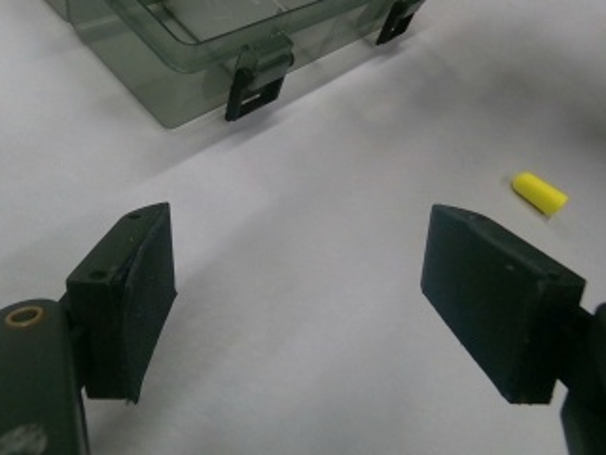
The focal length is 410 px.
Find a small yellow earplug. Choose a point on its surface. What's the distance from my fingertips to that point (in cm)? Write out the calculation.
Where the fingertips would meet: pixel (294, 235), depth ≈ 11.2 cm
Small yellow earplug: pixel (540, 194), depth ≈ 20.4 cm
Ahead = object depth − fingertip depth = 20.4 − 11.2 = 9.2 cm
Right of the fingertips ≈ 13.2 cm
Down from the fingertips ≈ -1.9 cm
Distance = √(ahead² + right² + down²) = √(9.2² + 13.2² + (-1.9)²) = 16.2 cm
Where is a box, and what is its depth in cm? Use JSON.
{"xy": [199, 54], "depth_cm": 12.9}
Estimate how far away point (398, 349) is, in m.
0.147
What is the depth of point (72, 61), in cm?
16.2
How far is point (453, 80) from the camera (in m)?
0.246
